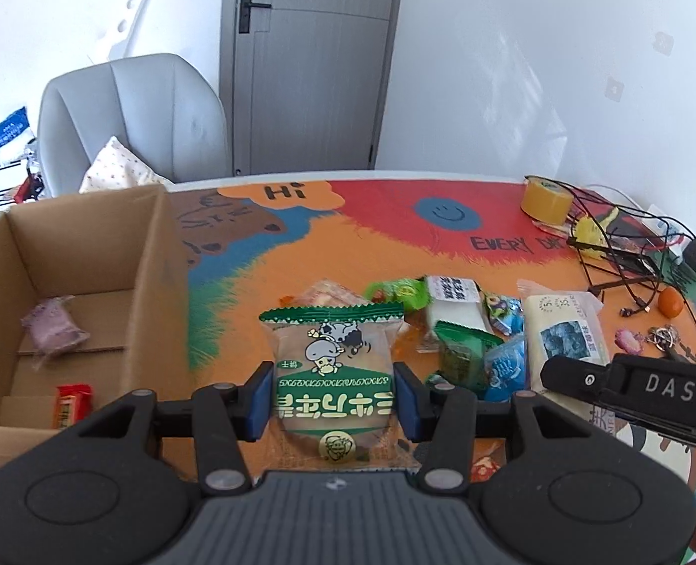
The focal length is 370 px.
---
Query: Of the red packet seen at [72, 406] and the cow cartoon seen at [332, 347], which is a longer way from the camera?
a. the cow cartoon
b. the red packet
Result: b
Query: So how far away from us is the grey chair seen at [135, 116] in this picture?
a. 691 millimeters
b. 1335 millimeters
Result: a
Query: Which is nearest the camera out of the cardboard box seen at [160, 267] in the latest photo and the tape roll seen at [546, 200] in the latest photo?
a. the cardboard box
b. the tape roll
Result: a
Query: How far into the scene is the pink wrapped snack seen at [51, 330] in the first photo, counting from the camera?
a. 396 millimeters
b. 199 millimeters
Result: b
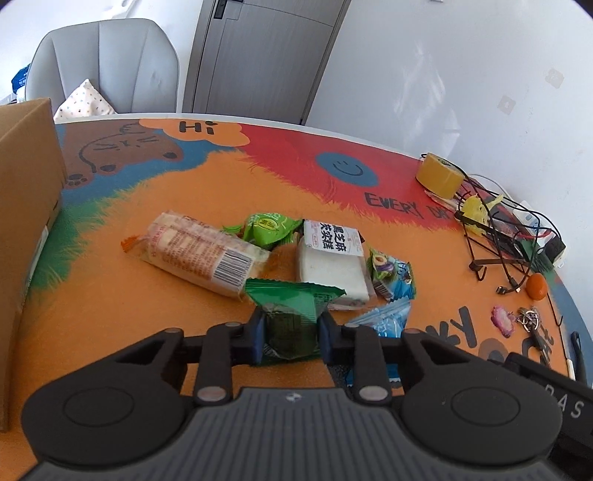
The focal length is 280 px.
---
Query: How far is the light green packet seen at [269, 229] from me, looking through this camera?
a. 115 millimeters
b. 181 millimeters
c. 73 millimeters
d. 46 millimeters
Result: b
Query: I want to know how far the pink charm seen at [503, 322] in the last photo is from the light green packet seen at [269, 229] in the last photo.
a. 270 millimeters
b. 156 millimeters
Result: a
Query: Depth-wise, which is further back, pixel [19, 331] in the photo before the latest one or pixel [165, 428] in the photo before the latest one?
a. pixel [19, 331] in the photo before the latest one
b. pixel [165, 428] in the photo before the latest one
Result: a
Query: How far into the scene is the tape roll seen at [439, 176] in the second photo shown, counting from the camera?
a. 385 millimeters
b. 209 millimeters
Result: a
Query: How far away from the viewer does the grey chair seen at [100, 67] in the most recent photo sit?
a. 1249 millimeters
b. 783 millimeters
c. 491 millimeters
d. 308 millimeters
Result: c
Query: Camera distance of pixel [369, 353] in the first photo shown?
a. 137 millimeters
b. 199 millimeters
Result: a
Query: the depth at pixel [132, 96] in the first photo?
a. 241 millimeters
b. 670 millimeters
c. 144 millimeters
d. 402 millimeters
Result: b
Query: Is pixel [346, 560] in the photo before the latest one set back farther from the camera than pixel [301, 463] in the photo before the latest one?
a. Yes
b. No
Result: b
